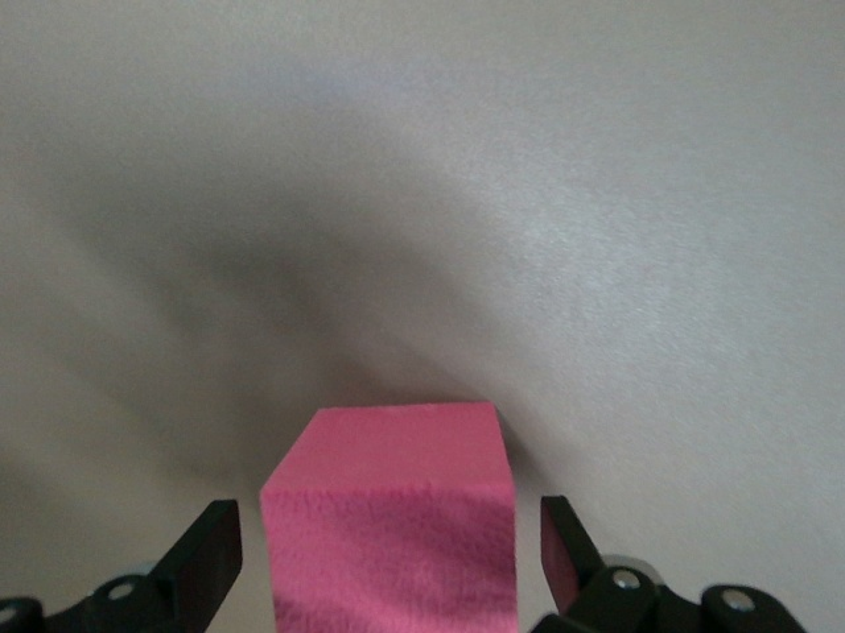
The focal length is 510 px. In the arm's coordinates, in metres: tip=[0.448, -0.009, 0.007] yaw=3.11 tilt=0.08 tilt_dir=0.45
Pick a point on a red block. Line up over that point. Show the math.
Red block: at (392, 533)
Going straight down, the gripper lands at: (391, 504)
Offset right in the image: about 0.006 m
Offset up in the image: about 0.019 m, after correcting for the viewing angle (in raw pixels, the point is below the landing spot)
Image right, in the arm's axes = (cos(yaw), sin(yaw)) = (cos(3.11), sin(3.11)) = (-1.000, 0.032)
Image up, in the arm's axes = (-sin(yaw), cos(yaw)) = (-0.032, -1.000)
Move = offset right * image right + offset up * image up = 0.006 * (-1.000, 0.032) + 0.019 * (-0.032, -1.000) = (-0.007, -0.019) m
Goal = tip + move = (0.448, -0.009) + (-0.007, -0.019) = (0.441, -0.028) m
Distance to move = sqrt((-0.007)^2 + (-0.019)^2) = 0.02025 m
Lined up before moving (within 0.02 m)? 0.02025 >= 0.02, so no
